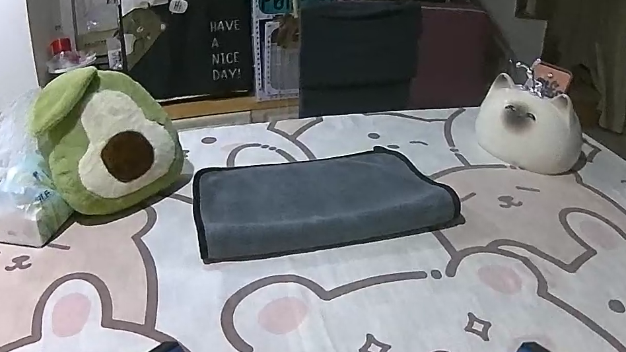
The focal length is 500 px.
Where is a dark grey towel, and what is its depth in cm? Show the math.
Pixel: (318, 202)
Edge pixels: (193, 218), (449, 186)
Size in pixels = √((449 - 193)² + (218 - 186)²) = 258 px
Physical size ≈ 30.0 cm
Distance = focal length · physical size / size in pixels = 500 · 30.0 / 258 = 58.1 cm
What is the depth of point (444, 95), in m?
2.250
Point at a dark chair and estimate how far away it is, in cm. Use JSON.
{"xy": [358, 57], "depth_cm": 140.6}
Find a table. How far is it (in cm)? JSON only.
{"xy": [384, 344], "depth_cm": 42.4}
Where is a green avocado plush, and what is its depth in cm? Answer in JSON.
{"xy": [107, 146], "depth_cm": 53.2}
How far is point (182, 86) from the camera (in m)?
2.177
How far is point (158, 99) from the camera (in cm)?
217.6
